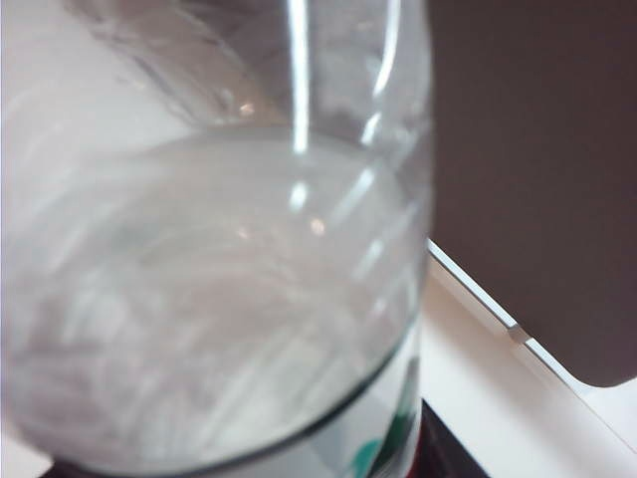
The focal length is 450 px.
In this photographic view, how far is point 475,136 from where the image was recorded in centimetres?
46.8

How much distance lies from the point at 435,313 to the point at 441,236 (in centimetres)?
9.4

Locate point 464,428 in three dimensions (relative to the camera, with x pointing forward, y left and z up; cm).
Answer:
(43.6, -13.4, -18.3)

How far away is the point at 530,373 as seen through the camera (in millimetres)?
539

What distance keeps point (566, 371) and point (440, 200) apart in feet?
0.919

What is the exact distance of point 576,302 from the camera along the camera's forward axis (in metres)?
0.488

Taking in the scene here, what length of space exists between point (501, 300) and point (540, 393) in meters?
0.114

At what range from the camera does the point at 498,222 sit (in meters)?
0.497

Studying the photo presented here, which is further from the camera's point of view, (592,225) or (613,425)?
(613,425)

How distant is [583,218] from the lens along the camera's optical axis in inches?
17.47

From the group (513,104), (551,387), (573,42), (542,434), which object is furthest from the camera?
(551,387)

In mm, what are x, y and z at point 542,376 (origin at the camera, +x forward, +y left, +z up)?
(547, -263, -167)

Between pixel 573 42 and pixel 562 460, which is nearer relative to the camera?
pixel 573 42

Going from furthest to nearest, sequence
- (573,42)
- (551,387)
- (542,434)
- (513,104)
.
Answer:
(551,387), (542,434), (513,104), (573,42)

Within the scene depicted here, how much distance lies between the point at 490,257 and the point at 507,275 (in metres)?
0.027

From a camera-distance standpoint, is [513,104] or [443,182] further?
[443,182]

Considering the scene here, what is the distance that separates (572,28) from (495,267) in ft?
0.837

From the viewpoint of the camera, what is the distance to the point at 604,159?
0.410 m

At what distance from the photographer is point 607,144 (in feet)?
1.322

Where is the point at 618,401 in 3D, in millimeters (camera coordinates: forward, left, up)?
(595, -387, -216)

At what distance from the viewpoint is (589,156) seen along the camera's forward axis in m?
0.416

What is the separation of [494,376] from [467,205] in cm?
19.2

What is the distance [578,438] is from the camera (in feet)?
1.680
